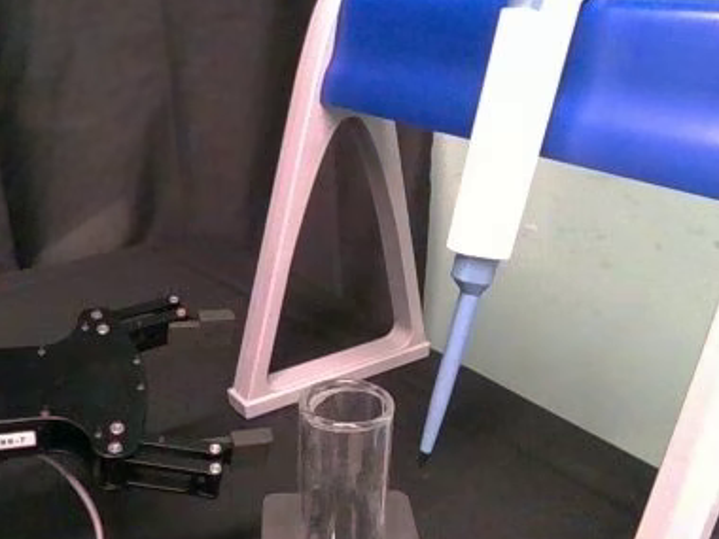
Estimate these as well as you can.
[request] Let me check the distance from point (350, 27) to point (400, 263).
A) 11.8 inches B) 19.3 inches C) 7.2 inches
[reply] C
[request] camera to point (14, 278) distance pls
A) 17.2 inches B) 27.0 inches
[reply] B
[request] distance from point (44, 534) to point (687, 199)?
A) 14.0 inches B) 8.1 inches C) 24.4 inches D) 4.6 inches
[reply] C
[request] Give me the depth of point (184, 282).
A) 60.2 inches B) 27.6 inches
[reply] B
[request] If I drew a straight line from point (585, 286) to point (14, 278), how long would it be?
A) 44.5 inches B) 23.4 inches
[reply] B
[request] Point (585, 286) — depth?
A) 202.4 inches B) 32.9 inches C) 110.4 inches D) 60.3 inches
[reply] B
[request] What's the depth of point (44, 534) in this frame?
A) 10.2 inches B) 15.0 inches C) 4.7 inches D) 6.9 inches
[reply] B
